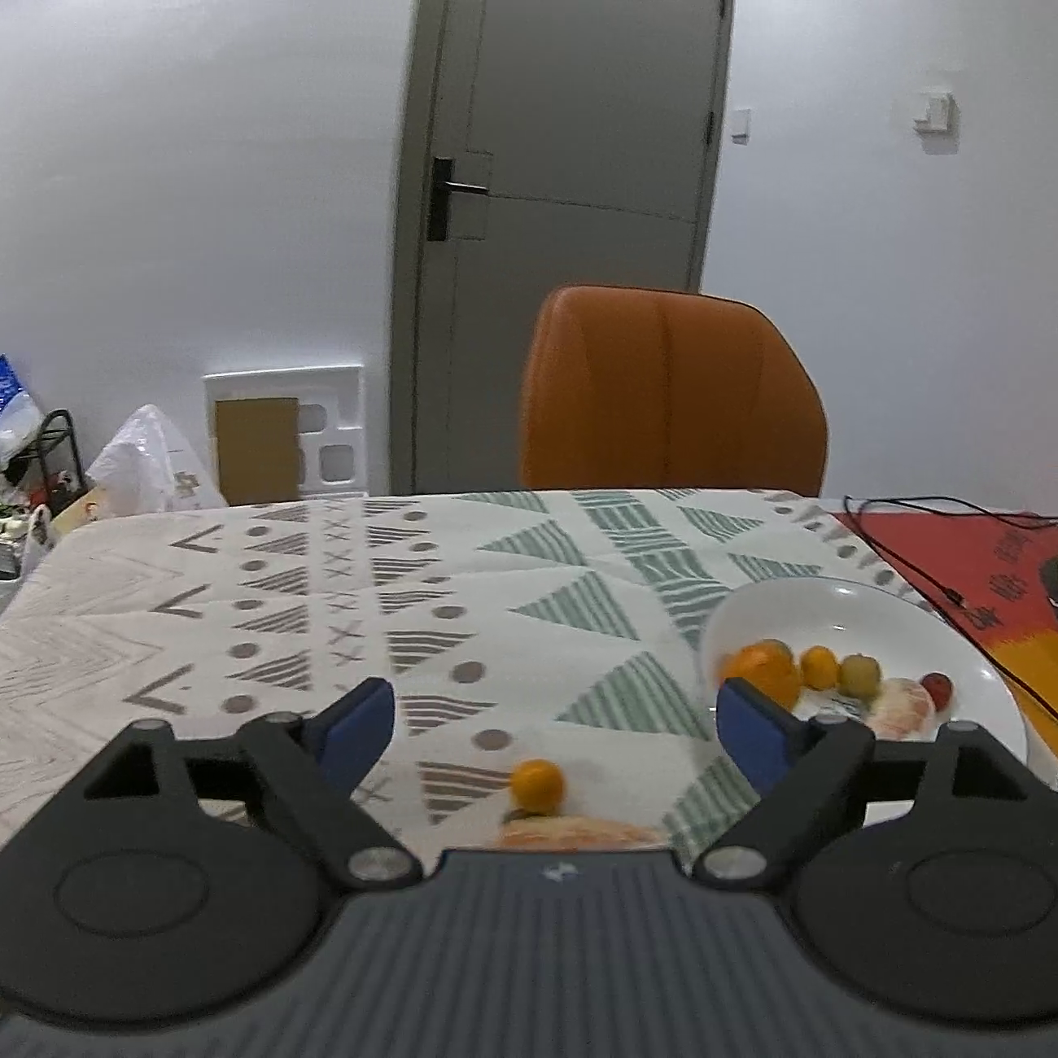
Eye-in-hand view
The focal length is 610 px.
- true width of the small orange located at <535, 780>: 2.4 cm
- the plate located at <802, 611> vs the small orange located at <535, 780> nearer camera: the small orange
